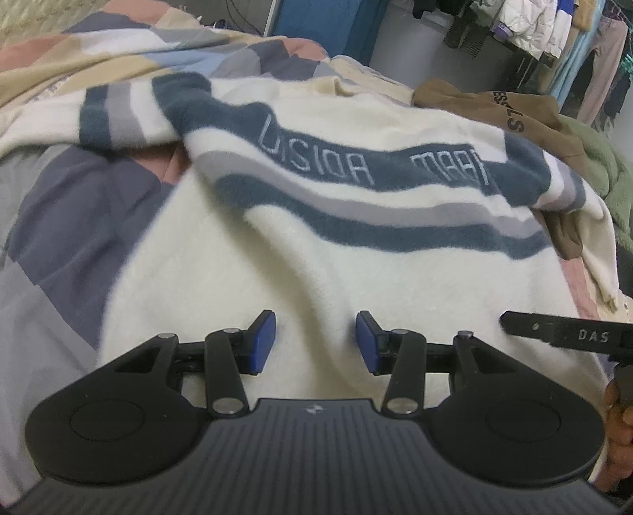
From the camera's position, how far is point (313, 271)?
0.569 ft

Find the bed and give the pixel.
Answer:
(59, 245)

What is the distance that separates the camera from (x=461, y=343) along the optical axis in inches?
3.67

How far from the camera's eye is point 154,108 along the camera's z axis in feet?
0.883

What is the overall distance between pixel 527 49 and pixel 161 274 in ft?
5.595

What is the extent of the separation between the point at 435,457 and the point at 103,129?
13.72 inches

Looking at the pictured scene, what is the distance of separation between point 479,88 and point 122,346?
2584 mm

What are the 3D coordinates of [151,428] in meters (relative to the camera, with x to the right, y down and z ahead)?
(-0.036, 0.038, 0.048)

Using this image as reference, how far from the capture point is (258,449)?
0.048m

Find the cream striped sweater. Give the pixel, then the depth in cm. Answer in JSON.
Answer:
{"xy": [316, 257], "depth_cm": 18.2}

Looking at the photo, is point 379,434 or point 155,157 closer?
point 379,434

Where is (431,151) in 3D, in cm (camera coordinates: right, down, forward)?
(15.2, -13.1, 35.5)

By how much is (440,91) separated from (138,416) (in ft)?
3.098

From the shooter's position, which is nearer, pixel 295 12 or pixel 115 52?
pixel 115 52

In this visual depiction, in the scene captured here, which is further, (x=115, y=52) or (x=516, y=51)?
(x=516, y=51)

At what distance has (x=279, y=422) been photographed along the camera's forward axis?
5.7 centimetres

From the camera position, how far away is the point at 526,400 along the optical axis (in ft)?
0.175

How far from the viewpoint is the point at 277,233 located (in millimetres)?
188

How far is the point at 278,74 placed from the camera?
22.24 inches
